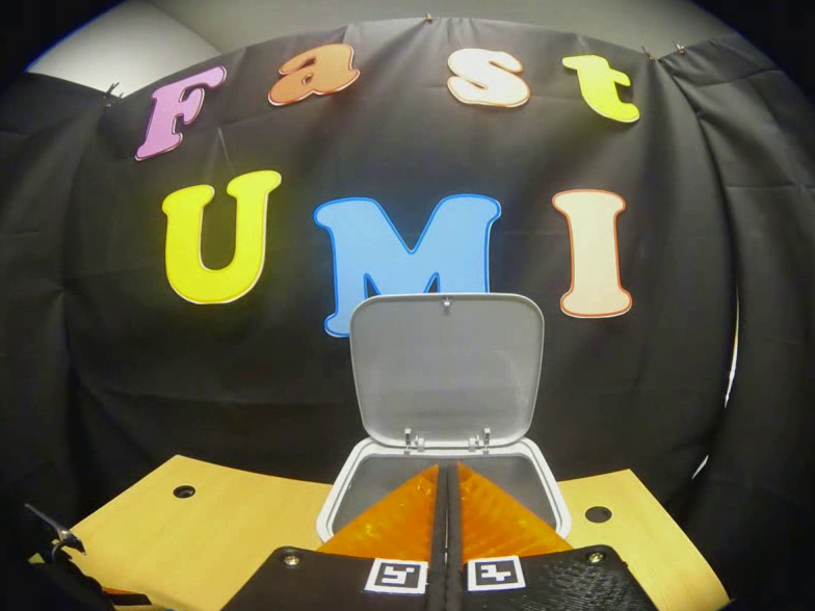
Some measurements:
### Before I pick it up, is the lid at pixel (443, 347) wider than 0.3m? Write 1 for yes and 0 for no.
0

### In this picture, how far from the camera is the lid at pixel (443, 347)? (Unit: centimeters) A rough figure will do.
About 33cm.

